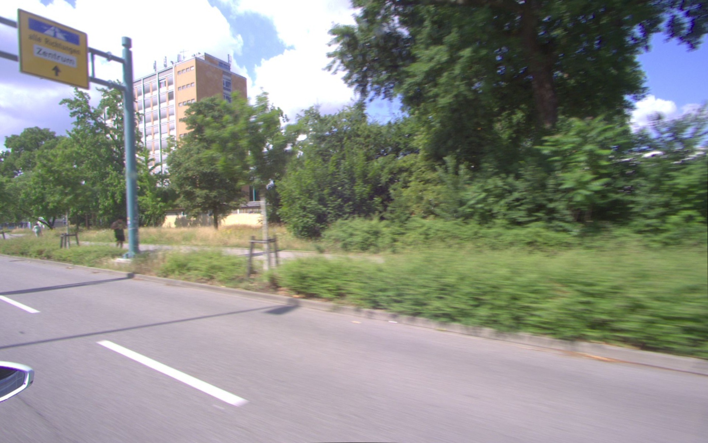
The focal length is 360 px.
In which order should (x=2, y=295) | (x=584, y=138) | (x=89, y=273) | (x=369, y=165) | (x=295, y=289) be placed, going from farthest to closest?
(x=369, y=165)
(x=89, y=273)
(x=584, y=138)
(x=2, y=295)
(x=295, y=289)

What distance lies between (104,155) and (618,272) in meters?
44.9

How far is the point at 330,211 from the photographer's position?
19.4 metres

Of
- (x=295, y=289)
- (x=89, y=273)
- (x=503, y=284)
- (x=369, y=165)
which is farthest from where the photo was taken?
(x=369, y=165)

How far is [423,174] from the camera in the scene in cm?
2641

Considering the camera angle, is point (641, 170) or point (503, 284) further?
point (641, 170)

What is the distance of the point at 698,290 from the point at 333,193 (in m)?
16.8

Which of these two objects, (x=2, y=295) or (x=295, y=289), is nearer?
(x=295, y=289)

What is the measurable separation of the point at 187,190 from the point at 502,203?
81.6 feet

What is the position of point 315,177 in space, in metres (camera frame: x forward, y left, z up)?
(22.00, 2.37, 2.99)

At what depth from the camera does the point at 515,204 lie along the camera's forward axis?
1142cm

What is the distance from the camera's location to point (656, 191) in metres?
9.26

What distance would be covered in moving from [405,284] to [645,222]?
7.59 m

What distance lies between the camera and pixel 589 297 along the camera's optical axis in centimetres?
435

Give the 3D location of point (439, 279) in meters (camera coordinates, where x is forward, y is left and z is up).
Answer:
(5.54, -1.30, -0.76)

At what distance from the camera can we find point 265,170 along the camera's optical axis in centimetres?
870

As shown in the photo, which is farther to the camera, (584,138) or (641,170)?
(584,138)

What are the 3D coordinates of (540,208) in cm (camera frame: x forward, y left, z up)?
(1144, -587, 62)

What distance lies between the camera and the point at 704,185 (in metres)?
8.36

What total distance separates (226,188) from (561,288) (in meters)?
28.1

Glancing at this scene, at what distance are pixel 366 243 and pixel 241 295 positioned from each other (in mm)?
6734

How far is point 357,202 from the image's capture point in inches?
805

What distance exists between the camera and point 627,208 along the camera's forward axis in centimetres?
999
